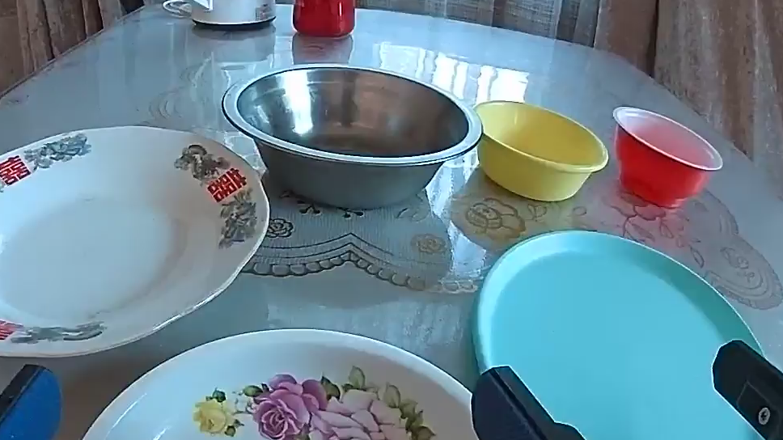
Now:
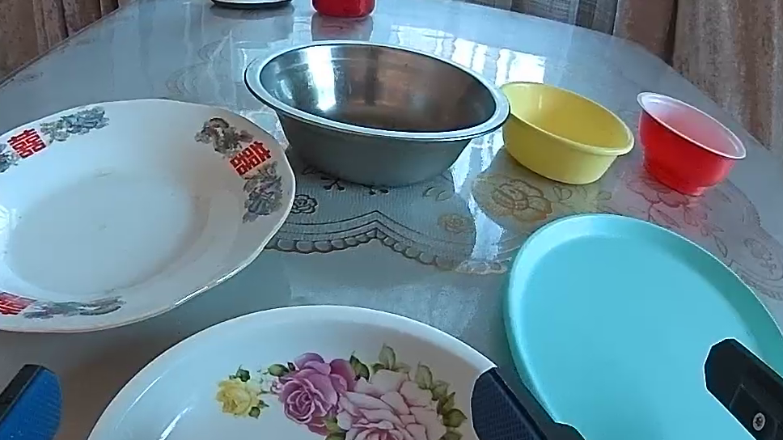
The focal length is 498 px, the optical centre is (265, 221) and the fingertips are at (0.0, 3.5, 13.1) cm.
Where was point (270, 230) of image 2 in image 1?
[245, 256]
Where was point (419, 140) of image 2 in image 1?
[390, 165]
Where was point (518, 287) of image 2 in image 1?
[489, 306]
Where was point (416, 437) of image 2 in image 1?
out of view
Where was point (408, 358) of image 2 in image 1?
[377, 378]
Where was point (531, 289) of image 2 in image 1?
[502, 307]
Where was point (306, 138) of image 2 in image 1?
[282, 163]
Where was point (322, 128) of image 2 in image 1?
[294, 154]
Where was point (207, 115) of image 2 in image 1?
[185, 142]
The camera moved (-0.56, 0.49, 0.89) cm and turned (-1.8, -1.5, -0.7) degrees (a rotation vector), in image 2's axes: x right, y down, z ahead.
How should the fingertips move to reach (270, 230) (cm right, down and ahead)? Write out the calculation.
Match in image 1: (245, 256)
Lens distortion: too large to triangulate
Estimated depth ≈ 21.0 cm
Right of the camera = (x − centre x) × depth ÷ focal length = (270 − 265) × 21.0 ÷ 498 = 0.2 cm
Down from the camera = (y − centre y) × depth ÷ focal length = (230 − 221) × 21.0 ÷ 498 = 0.4 cm
From the fingertips = (right, down, depth) − fingertips = (0.2, 0.4, 21.0) − (0.0, 3.5, 13.1) = (0.2, -3.1, 7.9) cm
Between the fingers? no
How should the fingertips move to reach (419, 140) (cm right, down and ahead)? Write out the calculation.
Match in image 1: (390, 165)
Lens distortion: too large to triangulate
Estimated depth ≈ 24.4 cm
Right of the camera ≈ 7.9 cm
Down from the camera ≈ -4.2 cm
From the fingertips = (right, down, depth) − fingertips = (7.9, -4.2, 24.4) − (0.0, 3.5, 13.1) = (7.9, -7.7, 11.3) cm
Between the fingers? no
